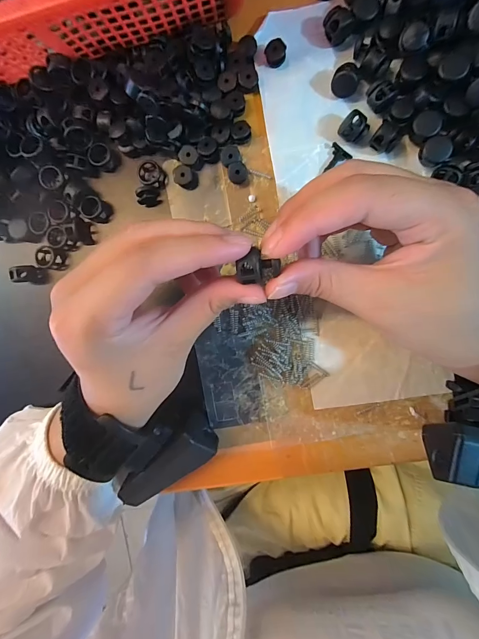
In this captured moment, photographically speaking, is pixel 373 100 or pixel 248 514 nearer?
pixel 373 100

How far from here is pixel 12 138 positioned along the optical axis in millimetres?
209

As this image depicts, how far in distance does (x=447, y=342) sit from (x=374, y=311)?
0.038 m

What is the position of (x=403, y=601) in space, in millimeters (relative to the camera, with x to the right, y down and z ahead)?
(105, 180, 209)

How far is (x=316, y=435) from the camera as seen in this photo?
230 millimetres

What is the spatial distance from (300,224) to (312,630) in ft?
0.805

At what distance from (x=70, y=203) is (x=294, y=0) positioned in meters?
0.208

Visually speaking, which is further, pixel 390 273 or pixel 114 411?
pixel 114 411

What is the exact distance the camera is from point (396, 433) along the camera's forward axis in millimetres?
224

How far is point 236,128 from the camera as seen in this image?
0.207 metres

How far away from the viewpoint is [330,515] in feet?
1.056

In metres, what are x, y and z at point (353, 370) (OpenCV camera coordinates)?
(0.080, 0.035, 0.221)

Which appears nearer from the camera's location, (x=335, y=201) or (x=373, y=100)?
(x=335, y=201)

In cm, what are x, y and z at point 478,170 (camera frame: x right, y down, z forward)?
(14.6, -9.1, 18.8)

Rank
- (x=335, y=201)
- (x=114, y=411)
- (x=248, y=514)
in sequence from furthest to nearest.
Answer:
(x=248, y=514)
(x=114, y=411)
(x=335, y=201)

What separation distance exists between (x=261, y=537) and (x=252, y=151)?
36.2cm

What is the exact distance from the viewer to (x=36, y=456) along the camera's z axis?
0.631ft

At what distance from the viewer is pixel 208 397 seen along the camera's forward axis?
23.7 cm

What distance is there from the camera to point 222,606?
0.750 ft

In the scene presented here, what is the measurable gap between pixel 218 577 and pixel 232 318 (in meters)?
0.207

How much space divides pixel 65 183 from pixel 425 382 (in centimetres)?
28.6

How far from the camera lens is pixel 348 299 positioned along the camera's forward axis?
14.5cm

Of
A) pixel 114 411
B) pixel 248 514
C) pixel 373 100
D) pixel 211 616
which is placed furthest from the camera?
pixel 248 514
